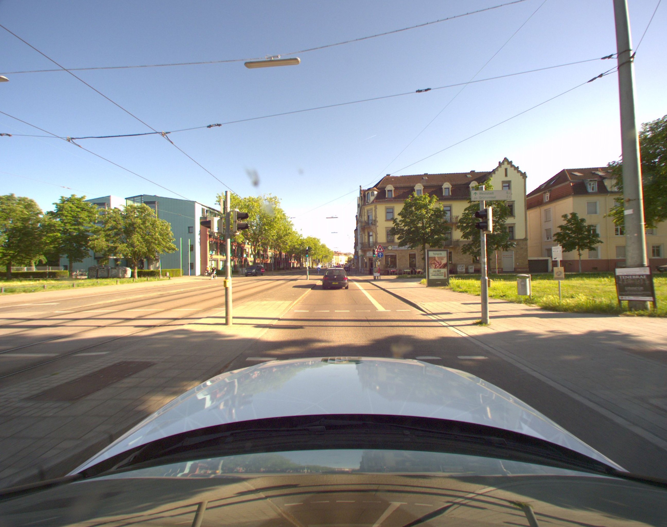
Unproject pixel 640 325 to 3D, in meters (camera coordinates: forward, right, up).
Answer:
(5.45, 6.60, -1.38)

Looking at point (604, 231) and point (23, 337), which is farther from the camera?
point (604, 231)

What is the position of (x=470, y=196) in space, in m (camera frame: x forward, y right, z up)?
(6.26, 3.33, 1.63)

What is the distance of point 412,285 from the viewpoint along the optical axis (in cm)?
1732

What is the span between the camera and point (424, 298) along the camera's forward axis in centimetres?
1056

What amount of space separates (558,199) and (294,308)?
49.0 m

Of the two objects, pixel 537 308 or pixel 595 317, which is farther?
pixel 537 308

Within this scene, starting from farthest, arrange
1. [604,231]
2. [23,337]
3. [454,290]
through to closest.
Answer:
[604,231], [454,290], [23,337]

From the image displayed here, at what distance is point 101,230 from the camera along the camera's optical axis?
28075 millimetres

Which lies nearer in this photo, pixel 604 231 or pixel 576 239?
pixel 576 239

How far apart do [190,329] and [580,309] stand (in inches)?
411

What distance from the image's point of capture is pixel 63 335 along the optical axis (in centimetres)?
589

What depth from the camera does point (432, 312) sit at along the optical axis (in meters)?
8.07

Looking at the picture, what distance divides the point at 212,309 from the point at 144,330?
284 cm

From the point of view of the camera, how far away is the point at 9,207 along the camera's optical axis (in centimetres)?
2966

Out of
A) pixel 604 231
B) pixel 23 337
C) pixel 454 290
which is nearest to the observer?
pixel 23 337

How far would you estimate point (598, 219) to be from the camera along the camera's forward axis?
3667 centimetres

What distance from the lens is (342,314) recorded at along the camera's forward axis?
26.0 ft

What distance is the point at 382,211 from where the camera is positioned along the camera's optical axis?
3997 cm

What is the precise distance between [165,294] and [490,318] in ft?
52.6

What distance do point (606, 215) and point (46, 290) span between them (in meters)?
57.4

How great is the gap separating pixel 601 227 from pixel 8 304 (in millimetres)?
60951

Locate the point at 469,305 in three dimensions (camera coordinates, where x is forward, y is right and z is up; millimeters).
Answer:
(8684, 4577, -1496)
